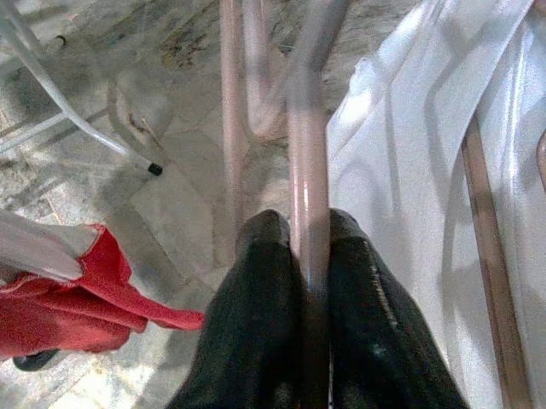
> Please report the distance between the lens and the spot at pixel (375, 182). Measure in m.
Approx. 0.254 m.
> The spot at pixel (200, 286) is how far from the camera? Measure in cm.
Approx. 77.6 cm.
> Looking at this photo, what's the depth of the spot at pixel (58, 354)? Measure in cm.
Approx. 71.6 cm.
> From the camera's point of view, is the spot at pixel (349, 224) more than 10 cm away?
No.
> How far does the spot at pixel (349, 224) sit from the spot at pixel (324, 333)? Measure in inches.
Approx. 1.0 in.
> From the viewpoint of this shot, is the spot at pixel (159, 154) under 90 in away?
Yes.
